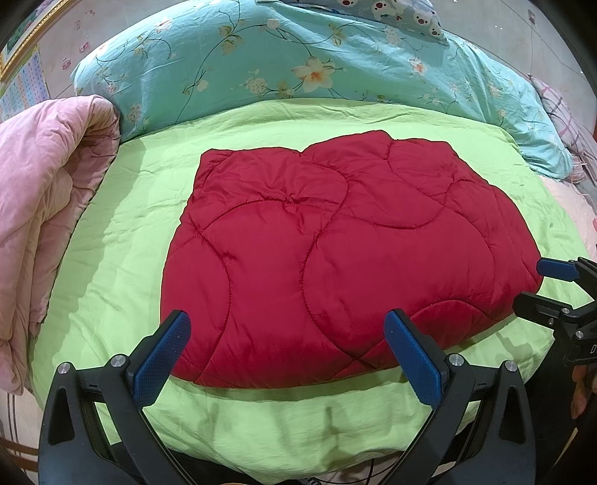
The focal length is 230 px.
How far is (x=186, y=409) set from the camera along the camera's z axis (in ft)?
0.560

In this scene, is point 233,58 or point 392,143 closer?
point 392,143

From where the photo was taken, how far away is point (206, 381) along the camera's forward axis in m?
0.168

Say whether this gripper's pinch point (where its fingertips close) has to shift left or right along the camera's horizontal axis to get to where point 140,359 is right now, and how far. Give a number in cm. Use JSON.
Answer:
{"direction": "left", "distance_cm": 5.4}

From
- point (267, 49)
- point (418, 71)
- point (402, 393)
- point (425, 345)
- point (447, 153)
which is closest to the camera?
point (425, 345)

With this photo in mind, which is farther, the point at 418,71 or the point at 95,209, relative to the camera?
the point at 418,71

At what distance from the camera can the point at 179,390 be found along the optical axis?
18.4cm

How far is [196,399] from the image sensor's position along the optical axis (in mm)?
181

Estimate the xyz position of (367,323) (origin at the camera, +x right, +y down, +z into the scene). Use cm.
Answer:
(5.8, 5.9, 15.6)

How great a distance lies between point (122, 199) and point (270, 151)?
13.90 inches

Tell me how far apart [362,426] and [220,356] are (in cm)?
15.9

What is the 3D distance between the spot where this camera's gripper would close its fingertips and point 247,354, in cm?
6.5

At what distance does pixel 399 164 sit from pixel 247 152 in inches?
8.15

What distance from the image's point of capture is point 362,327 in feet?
0.511

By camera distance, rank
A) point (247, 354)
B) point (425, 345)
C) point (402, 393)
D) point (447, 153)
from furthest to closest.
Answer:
point (447, 153) > point (402, 393) > point (247, 354) > point (425, 345)

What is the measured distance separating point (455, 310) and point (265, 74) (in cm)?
59.2

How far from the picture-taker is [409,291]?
15.9cm

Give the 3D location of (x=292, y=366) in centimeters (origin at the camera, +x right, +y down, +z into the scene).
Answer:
(0.2, 9.4, 15.9)

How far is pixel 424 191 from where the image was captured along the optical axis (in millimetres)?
222

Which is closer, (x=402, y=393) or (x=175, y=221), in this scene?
(x=402, y=393)

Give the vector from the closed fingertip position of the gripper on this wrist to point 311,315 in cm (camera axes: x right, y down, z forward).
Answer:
(1.7, 1.9, 3.3)

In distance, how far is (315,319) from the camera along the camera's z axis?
0.533ft

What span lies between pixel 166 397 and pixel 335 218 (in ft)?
0.836

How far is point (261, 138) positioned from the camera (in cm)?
46.5

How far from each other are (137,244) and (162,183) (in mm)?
151

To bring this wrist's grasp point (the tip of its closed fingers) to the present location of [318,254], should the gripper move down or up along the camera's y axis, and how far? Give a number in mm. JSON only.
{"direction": "up", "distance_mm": 26}

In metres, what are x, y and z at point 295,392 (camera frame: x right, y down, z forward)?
(0.006, 0.148, 0.195)
